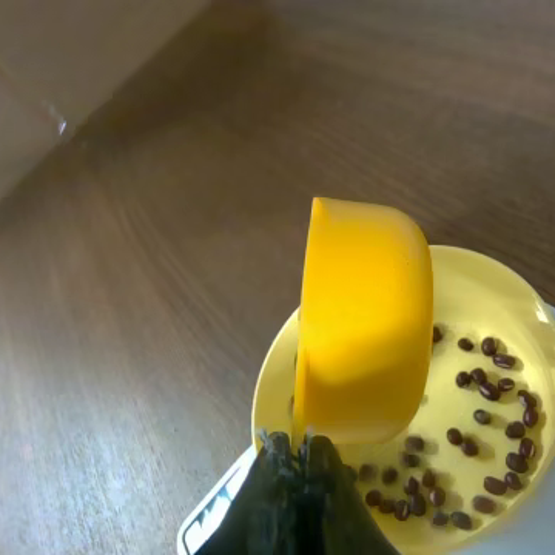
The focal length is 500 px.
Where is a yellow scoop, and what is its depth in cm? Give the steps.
Position in the image: (366, 307)
Opposite edges: (358, 441), (373, 206)
Size in the image = sqrt((373 - 358)**2 + (441 - 206)**2) = 235 px
Actual size ~ 5.9 cm
Distance = focal length * actual size / size in the image = 500 * 5.9 / 235 = 12.6 cm
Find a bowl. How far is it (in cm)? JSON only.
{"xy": [489, 306], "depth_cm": 20.4}
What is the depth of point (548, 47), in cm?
36.4
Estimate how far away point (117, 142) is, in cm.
68.5
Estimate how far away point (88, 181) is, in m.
0.66
